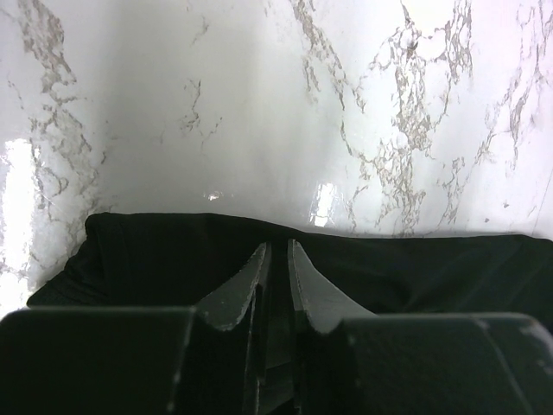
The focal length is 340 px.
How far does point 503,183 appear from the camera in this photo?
0.236 meters

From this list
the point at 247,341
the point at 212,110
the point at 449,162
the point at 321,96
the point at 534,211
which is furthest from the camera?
the point at 534,211

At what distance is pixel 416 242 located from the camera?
7.75 inches

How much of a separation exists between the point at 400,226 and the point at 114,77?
159 millimetres

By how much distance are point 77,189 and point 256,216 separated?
6.9 centimetres

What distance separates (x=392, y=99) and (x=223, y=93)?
0.090m

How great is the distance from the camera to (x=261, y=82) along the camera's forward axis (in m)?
0.137

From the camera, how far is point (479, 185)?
0.732 ft

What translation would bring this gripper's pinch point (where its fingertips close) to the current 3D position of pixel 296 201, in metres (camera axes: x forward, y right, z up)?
(0.008, 0.009, 0.022)

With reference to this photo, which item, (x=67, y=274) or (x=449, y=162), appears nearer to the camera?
(x=67, y=274)

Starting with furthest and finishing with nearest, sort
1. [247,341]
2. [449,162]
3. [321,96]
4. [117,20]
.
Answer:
1. [449,162]
2. [321,96]
3. [117,20]
4. [247,341]

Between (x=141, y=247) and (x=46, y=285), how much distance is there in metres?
0.031

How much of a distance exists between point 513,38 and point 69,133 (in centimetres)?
24.8

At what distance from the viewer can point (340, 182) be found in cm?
16.7

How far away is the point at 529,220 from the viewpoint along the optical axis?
0.264 meters

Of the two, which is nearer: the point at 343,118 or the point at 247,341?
the point at 247,341

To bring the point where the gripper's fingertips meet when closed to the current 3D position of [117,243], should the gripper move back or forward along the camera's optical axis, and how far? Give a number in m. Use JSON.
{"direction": "back", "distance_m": 0.032}

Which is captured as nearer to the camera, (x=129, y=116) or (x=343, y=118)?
(x=129, y=116)

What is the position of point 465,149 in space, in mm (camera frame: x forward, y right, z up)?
(208, 114, 37)

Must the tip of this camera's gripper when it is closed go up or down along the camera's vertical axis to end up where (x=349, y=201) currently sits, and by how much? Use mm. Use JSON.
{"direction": "up", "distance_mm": 23}

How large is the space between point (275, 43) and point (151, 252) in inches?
3.74

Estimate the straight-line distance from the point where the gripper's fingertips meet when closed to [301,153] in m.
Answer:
0.045

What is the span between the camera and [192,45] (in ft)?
0.400

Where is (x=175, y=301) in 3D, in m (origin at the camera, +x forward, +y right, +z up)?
(0.132, -0.041, -0.036)

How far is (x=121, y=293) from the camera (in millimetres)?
119

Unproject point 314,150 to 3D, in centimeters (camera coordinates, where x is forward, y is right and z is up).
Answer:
(15.6, 1.5, 2.7)

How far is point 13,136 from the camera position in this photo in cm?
10.3
